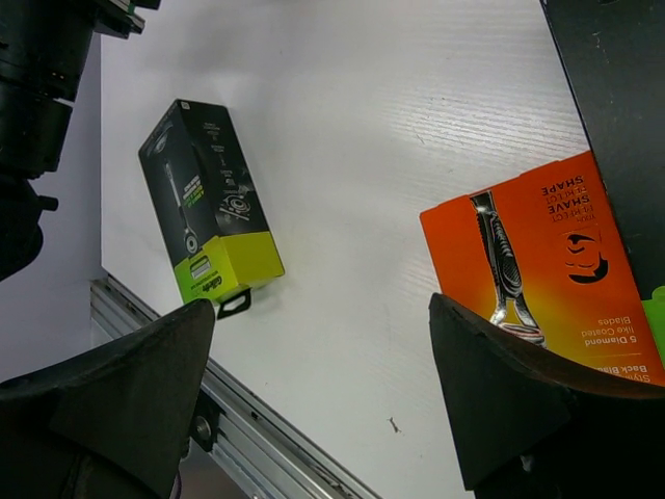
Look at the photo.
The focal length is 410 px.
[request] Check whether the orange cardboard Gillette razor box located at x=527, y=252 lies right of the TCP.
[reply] Yes
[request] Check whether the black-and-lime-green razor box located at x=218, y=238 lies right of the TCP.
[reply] No
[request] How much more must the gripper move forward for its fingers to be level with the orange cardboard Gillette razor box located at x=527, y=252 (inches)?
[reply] 2.3in
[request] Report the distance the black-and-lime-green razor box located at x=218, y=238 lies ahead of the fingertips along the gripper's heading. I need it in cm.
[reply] 15.0cm
